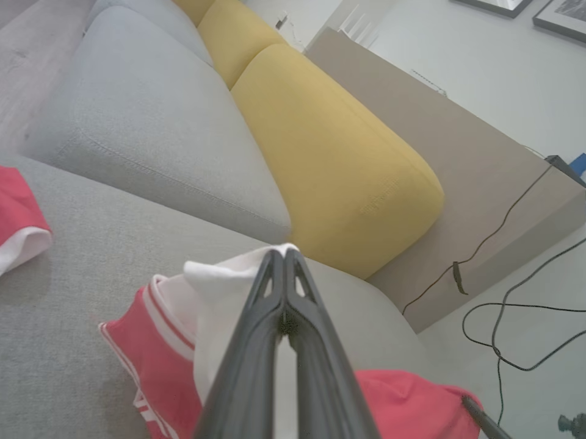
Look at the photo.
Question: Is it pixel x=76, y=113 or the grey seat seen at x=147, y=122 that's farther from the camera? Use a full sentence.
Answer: Looking at pixel x=76, y=113 and the grey seat seen at x=147, y=122, the one further back is the grey seat seen at x=147, y=122.

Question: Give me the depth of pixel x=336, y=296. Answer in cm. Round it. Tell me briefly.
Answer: Looking through the camera, pixel x=336, y=296 is about 58 cm away.

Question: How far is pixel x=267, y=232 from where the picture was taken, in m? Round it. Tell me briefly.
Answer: The distance between the lens and pixel x=267, y=232 is 0.74 m.

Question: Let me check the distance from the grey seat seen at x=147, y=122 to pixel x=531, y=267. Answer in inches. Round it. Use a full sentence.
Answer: The 3D distance between the grey seat seen at x=147, y=122 and pixel x=531, y=267 comes to 46 in.

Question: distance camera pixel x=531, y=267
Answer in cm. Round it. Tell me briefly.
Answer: Pixel x=531, y=267 lies at roughly 95 cm from the camera.

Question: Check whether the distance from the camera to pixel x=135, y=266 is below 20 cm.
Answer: No.

